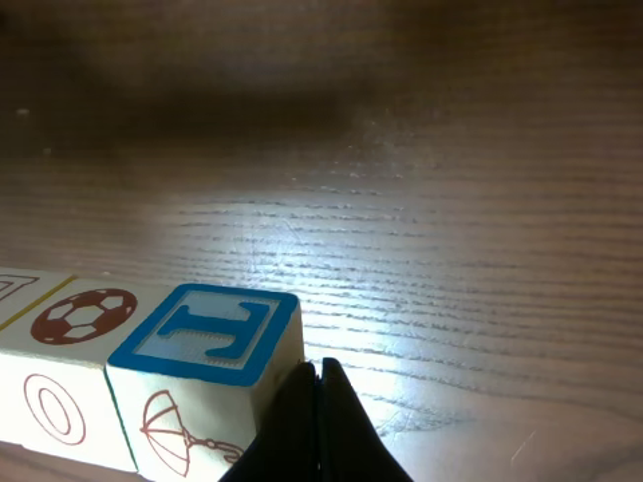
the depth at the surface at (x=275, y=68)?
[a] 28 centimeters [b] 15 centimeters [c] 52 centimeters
b
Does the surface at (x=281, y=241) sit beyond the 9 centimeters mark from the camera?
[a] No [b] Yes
b
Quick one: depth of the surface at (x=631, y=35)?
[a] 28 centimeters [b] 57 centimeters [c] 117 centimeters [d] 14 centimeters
d
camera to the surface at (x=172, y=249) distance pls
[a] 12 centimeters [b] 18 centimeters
b
